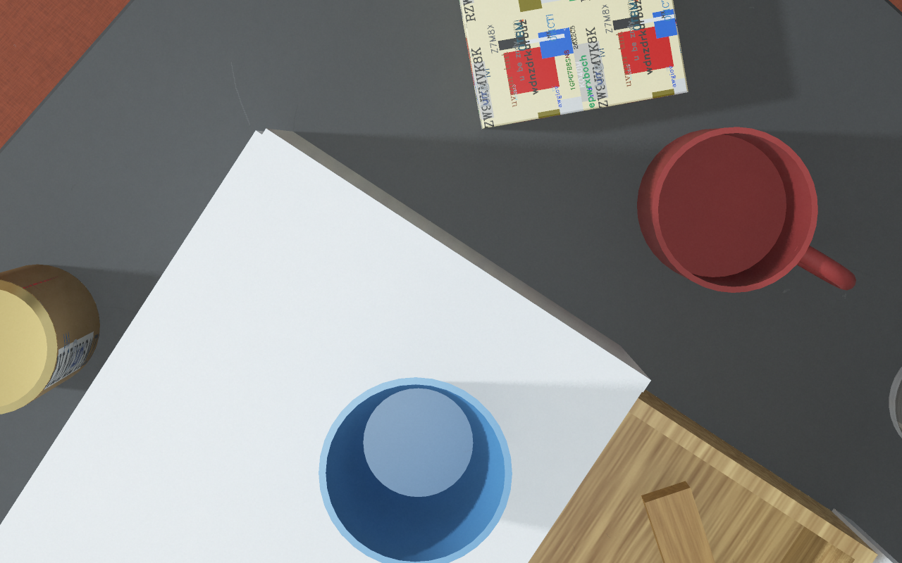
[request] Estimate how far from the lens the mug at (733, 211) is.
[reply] Roughly 1028 millimeters.
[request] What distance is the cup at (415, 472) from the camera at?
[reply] Somewhere near 881 millimeters.
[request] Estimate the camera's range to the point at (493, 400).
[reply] Its depth is about 883 millimeters.
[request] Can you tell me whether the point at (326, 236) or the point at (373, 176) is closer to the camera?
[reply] That would be the point at (326, 236).
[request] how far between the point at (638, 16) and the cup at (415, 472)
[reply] Estimated: 273 millimeters.
